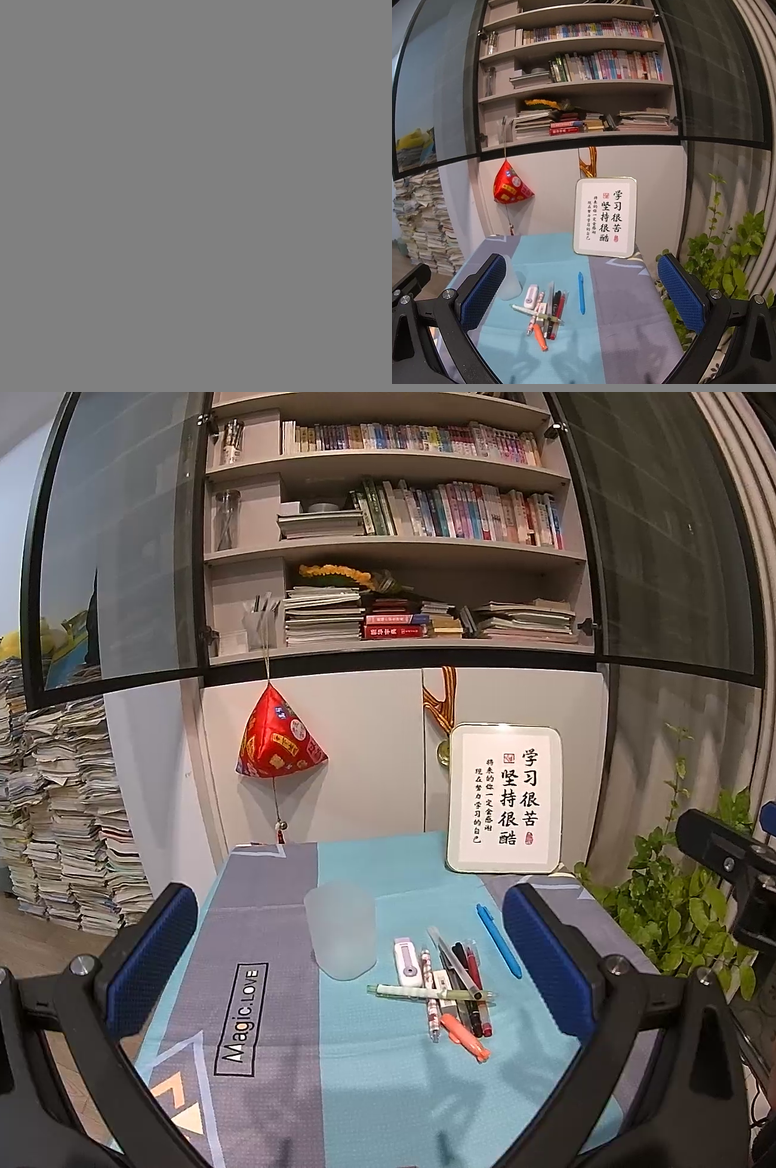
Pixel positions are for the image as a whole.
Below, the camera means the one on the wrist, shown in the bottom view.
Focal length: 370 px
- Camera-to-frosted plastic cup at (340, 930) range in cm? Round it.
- 34 centimeters
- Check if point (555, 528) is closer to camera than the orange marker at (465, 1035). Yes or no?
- No
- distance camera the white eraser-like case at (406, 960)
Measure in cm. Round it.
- 38 centimeters
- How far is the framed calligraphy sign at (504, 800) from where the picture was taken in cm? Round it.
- 57 centimeters
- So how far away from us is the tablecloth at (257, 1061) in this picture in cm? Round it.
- 25 centimeters
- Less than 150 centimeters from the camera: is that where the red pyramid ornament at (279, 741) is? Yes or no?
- Yes
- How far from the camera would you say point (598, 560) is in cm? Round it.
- 75 centimeters
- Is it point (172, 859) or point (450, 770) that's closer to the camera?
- Point (450, 770)
